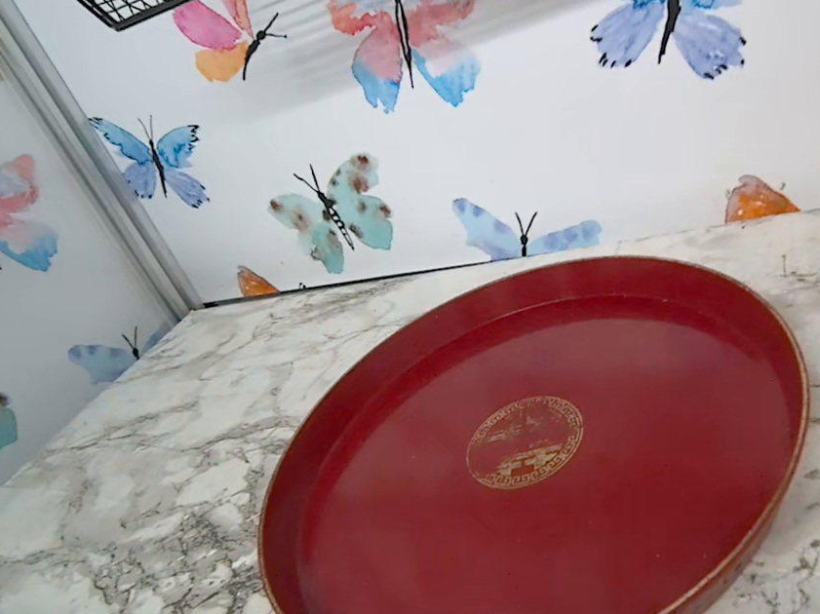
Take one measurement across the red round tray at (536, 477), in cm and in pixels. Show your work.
Actual span ≈ 29.1 cm
Edges: (272, 481), (800, 450)
Apparent span = √((800 − 272)² + (481 − 450)²) = 529 px
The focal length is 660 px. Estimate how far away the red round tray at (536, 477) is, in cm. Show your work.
Depth = focal length × actual span / apparent span = 660 × 29.1 / 529 = 36.3 cm
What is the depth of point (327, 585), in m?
0.342
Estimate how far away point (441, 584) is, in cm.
31.7
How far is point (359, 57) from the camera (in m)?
0.567
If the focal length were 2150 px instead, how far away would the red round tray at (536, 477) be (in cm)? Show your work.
Depth = focal length × actual span / apparent span = 2150 × 29.1 / 529 = 118.3 cm
